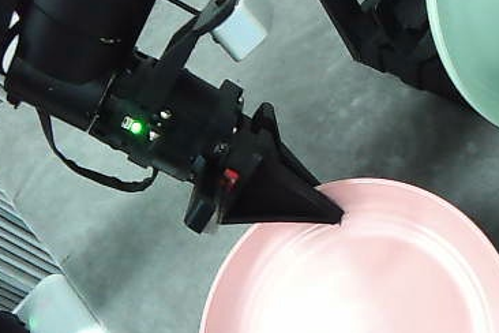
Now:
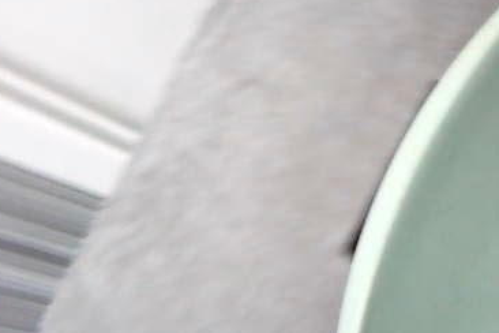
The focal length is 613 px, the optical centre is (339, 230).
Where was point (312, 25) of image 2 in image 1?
out of view
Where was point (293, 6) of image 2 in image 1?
out of view
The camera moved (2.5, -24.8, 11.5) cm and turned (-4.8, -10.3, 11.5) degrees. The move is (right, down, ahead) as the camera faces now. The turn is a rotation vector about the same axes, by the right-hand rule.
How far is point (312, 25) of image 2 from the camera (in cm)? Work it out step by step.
Match in image 1: out of view, so can't triangulate
Estimated depth ≈ 57.9 cm
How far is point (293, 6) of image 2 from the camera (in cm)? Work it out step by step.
Match in image 1: out of view, so can't triangulate
Estimated depth ≈ 60.8 cm
